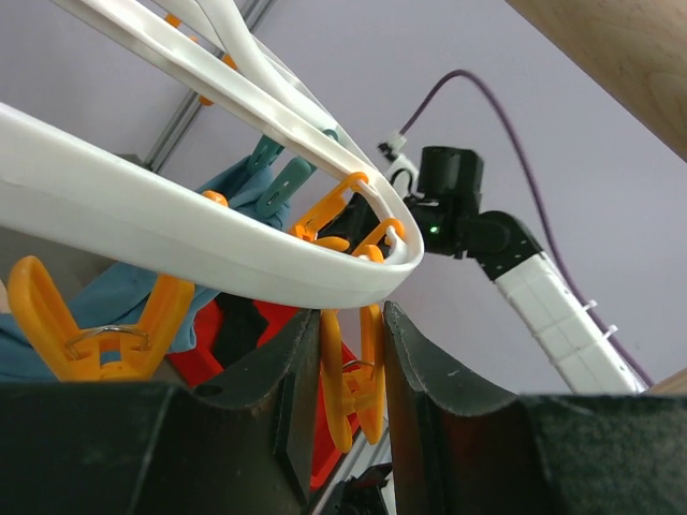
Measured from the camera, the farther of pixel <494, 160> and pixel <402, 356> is pixel <494, 160>.
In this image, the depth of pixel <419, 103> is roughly 0.746 meters.
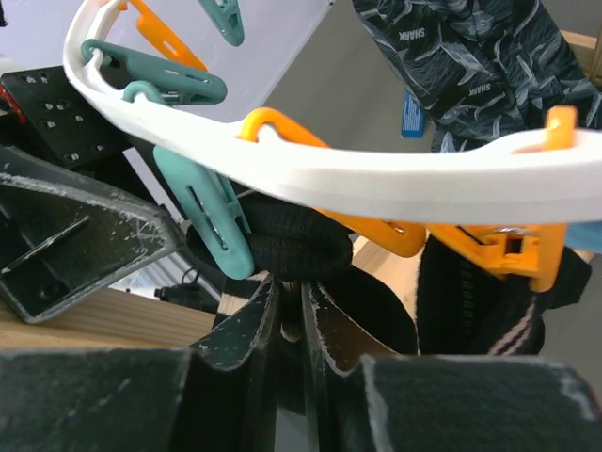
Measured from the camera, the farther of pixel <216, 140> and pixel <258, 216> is pixel <258, 216>.
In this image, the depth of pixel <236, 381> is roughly 0.046 meters.
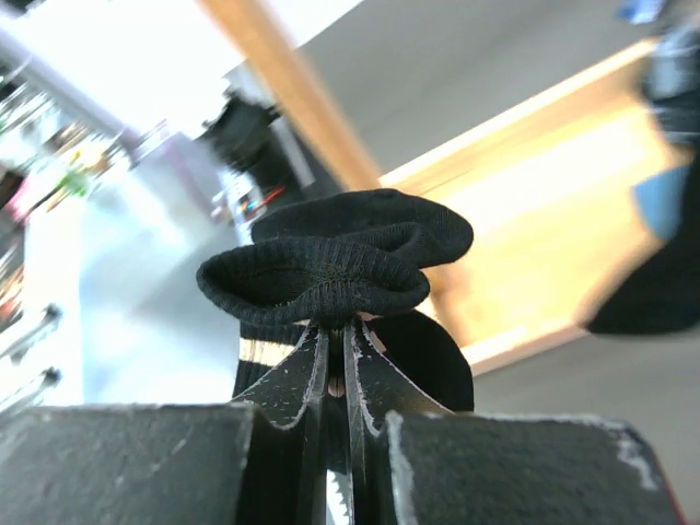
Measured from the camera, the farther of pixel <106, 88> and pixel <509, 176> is pixel <106, 88>.
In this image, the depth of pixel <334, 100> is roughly 0.660 meters.
